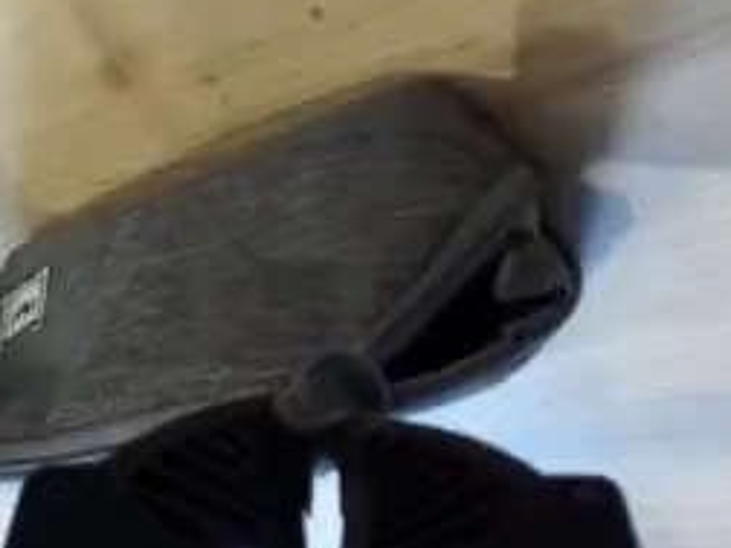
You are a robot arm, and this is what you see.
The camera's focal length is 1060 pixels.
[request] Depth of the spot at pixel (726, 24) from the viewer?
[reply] About 23.9cm.
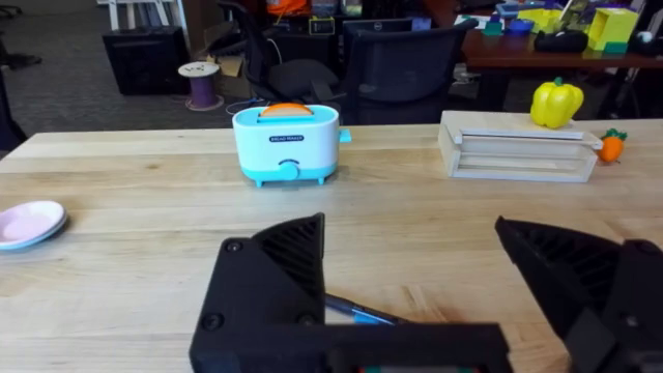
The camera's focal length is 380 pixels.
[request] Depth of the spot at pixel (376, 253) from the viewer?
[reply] About 39.2cm.
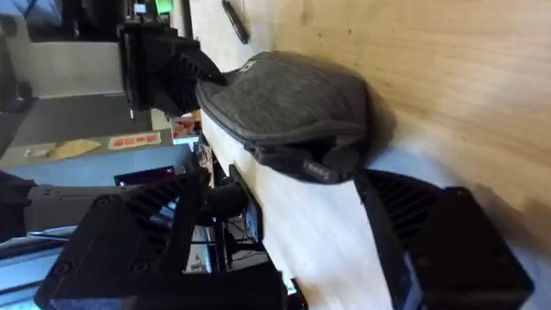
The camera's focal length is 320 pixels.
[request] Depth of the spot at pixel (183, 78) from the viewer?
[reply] About 36.7cm.
